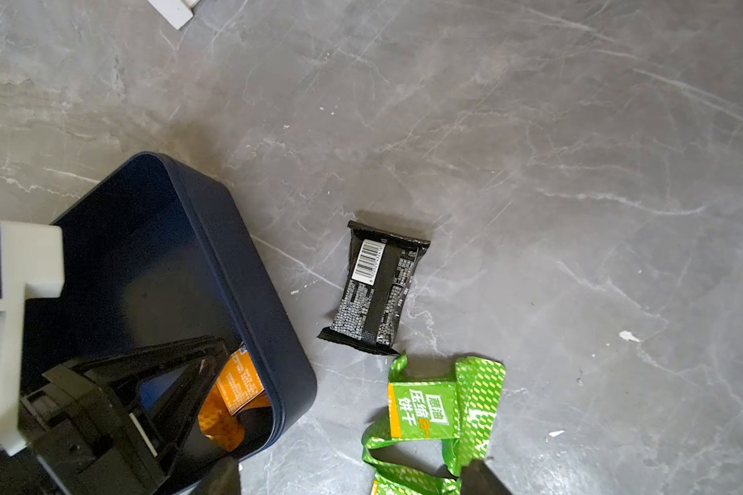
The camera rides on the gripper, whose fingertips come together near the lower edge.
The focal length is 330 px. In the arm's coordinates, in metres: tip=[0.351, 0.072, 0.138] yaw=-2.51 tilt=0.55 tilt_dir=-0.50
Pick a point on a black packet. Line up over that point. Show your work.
Black packet: at (385, 254)
Where the gripper would land: (388, 381)
Gap right in the image ~ -0.002 m
Gap up in the image ~ 0.075 m
Image right, in the arm's axes = (cos(yaw), sin(yaw)) = (cos(-2.51), sin(-2.51)) = (-0.807, -0.590)
Image up, in the arm's axes = (-sin(yaw), cos(yaw)) = (0.590, -0.807)
Move = gap right * image right + gap up * image up = -0.002 * (-0.807, -0.590) + 0.075 * (0.590, -0.807) = (0.046, -0.059) m
Target = tip + move = (0.351, 0.072) + (0.046, -0.059) = (0.397, 0.013) m
Length of the move = sqrt(0.046**2 + (-0.059)**2) = 0.075 m
Lined up before the move (within 0.02 m)? 0.075 >= 0.02, so no
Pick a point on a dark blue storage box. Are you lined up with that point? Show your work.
Dark blue storage box: at (167, 276)
Where the gripper would land: (388, 381)
Gap right in the image ~ -0.180 m
Gap up in the image ~ 0.064 m
Image right, in the arm's axes = (cos(yaw), sin(yaw)) = (cos(-2.51), sin(-2.51)) = (-0.807, -0.590)
Image up, in the arm's axes = (-sin(yaw), cos(yaw)) = (0.590, -0.807)
Move = gap right * image right + gap up * image up = -0.180 * (-0.807, -0.590) + 0.064 * (0.590, -0.807) = (0.183, 0.055) m
Target = tip + move = (0.351, 0.072) + (0.183, 0.055) = (0.534, 0.127) m
Length of the move = sqrt(0.183**2 + 0.055**2) = 0.191 m
Lined up (within 0.02 m)? 0.191 >= 0.02, so no
